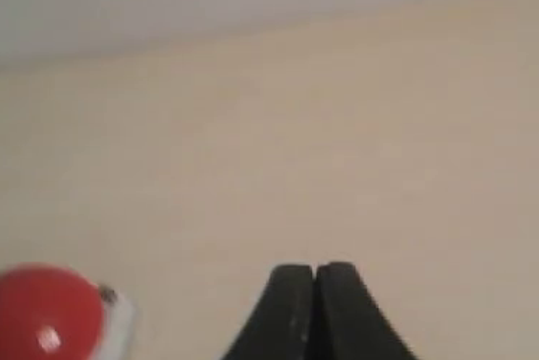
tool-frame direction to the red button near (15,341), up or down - down
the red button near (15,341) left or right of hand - left
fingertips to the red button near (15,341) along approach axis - 191 mm
